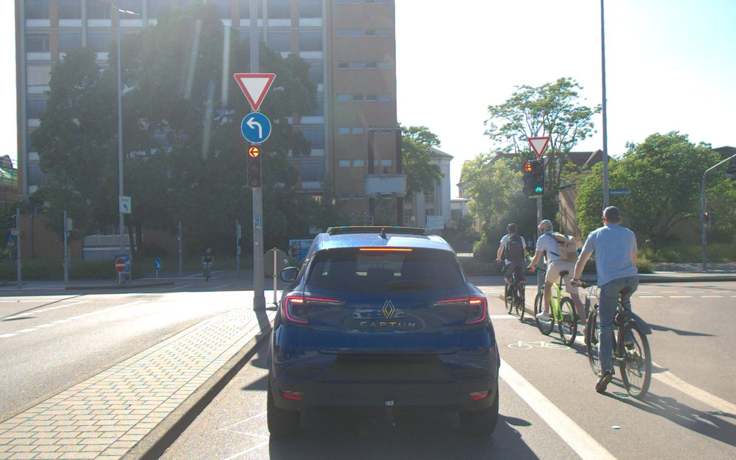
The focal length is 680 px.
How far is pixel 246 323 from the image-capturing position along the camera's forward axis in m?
11.3

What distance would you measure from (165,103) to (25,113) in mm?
38069

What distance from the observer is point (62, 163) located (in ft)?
166

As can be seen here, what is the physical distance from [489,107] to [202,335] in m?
61.8

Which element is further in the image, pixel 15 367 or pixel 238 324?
pixel 238 324

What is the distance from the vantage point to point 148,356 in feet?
27.1

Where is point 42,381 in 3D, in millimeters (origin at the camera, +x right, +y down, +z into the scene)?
(-3596, 1597, 7617)

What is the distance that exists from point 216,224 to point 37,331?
38.9 meters

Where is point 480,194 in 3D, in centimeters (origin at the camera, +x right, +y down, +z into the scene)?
(1262, -378, 7634)

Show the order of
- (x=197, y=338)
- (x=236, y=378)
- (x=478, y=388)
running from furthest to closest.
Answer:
(x=197, y=338) > (x=236, y=378) > (x=478, y=388)

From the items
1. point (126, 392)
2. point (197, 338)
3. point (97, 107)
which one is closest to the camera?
point (126, 392)

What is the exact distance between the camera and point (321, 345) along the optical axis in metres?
4.83

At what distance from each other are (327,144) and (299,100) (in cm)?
2380

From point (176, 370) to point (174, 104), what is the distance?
44913 millimetres

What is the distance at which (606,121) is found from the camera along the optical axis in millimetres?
25575

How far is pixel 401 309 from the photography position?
15.7 feet

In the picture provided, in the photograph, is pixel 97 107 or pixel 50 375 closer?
pixel 50 375

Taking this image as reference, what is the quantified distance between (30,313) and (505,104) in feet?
185

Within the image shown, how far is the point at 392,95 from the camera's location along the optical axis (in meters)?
80.0

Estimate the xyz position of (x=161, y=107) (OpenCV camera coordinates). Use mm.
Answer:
(-14759, -8312, 49220)

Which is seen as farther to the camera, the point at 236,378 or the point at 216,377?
the point at 236,378

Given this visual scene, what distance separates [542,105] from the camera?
216 feet

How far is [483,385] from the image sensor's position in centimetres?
489
